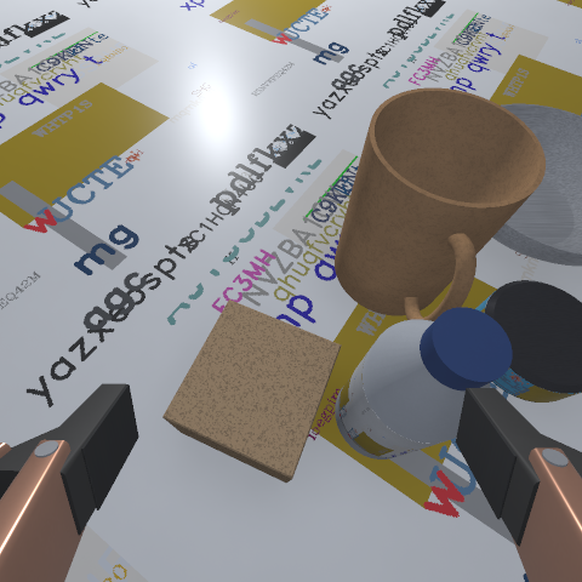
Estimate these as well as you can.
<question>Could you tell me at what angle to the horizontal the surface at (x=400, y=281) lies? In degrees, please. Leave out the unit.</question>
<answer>89</answer>
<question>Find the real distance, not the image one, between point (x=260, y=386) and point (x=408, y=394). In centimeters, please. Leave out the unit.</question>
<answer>8</answer>
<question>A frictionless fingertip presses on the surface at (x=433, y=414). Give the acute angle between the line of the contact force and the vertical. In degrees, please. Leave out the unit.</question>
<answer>60</answer>
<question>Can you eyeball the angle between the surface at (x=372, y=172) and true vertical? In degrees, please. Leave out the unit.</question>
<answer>1</answer>
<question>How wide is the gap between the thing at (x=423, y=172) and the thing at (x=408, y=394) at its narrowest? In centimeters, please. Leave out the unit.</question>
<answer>2</answer>
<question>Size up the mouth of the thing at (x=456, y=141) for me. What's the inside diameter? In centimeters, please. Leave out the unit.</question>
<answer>9</answer>
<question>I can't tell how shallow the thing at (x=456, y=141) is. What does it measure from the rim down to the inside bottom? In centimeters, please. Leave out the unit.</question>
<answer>12</answer>
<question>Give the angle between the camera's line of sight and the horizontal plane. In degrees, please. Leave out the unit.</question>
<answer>61</answer>
